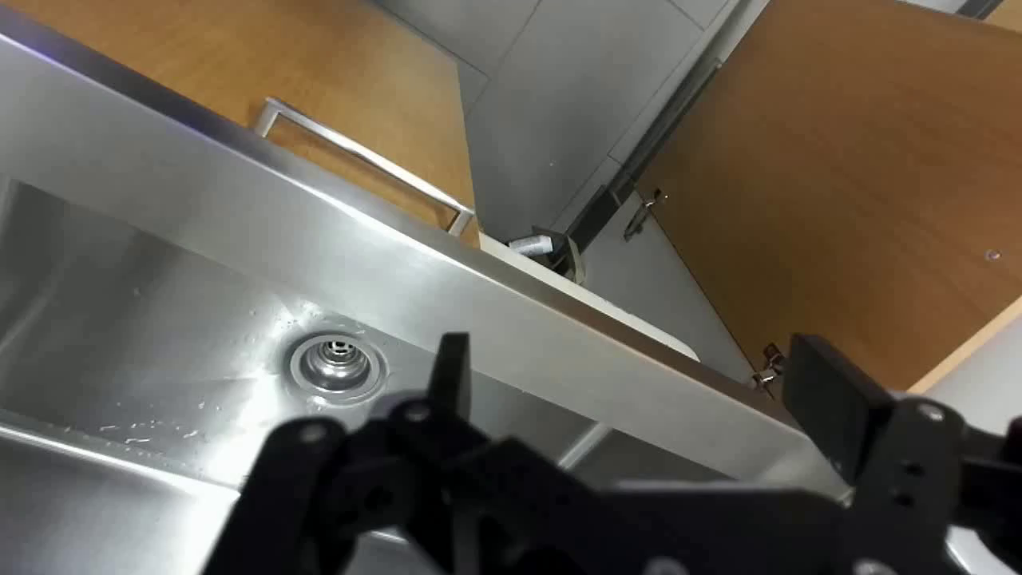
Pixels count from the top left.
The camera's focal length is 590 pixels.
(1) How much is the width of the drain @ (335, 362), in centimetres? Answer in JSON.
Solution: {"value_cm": 12.0}
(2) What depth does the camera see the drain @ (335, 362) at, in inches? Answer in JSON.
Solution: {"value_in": 29.8}
